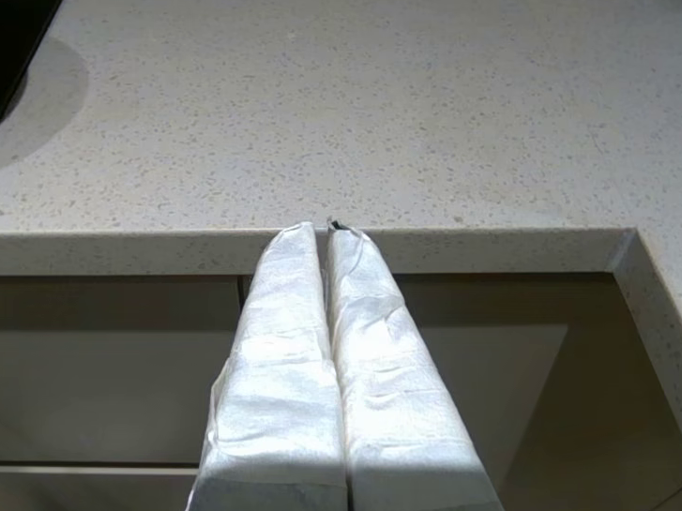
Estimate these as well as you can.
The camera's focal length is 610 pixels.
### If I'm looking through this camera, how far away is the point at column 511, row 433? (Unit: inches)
20.6

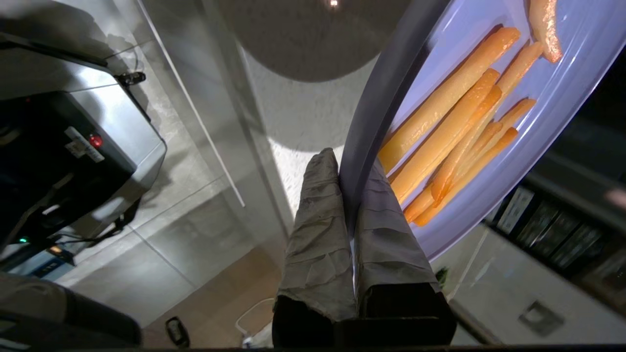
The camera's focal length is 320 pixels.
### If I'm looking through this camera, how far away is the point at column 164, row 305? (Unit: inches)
64.3

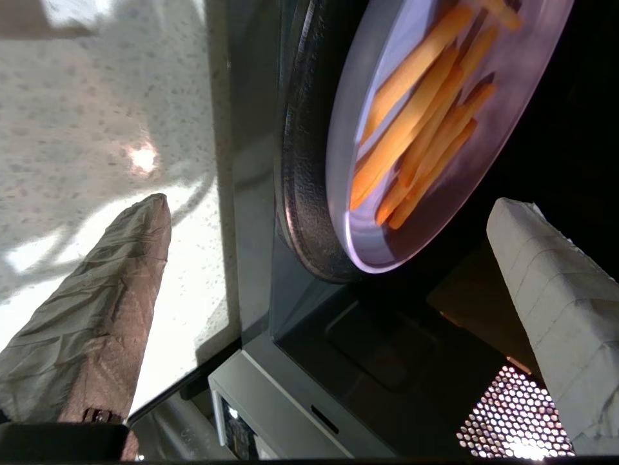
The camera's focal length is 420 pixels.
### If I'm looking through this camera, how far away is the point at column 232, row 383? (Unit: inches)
11.6

